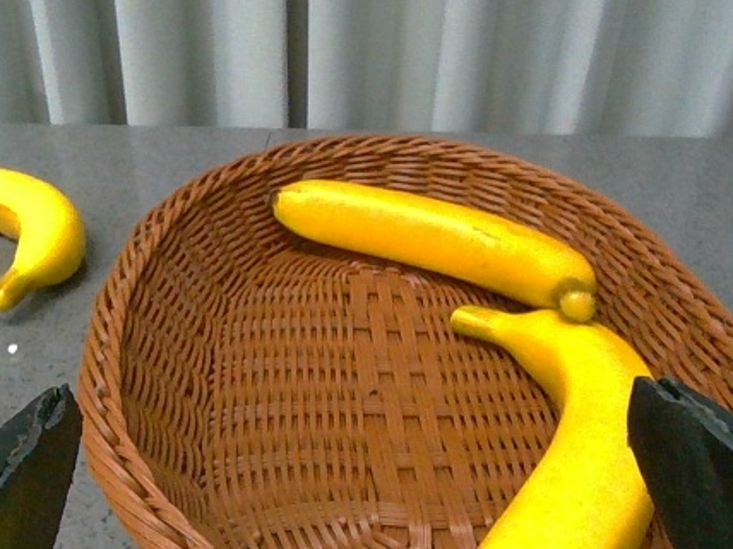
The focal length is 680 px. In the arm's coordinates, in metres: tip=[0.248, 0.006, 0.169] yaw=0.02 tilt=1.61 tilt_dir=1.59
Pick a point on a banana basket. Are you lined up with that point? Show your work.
Banana basket: pixel (417, 146)
Spot straight below the gripper: below the picture
Error right in the picture ≈ 0.075 m
Error up in the picture ≈ 0.328 m
Picture right, in the arm's axes = (cos(yaw), sin(yaw)) = (cos(0.02), sin(0.02)) = (1.000, 0.020)
Picture up, in the arm's axes = (-sin(yaw), cos(yaw)) = (-0.020, 1.000)
Move = error right × picture right + error up × picture up = 0.075 × (1.000, 0.020) + 0.328 × (-0.020, 1.000) = (0.068, 0.330) m
New position = tip + move = (0.248, 0.006) + (0.068, 0.330) = (0.316, 0.336) m
Distance to move = √(0.068² + 0.330²) = 0.337 m
Lined up (within 0.02 m)? 0.337 ≥ 0.02, so no
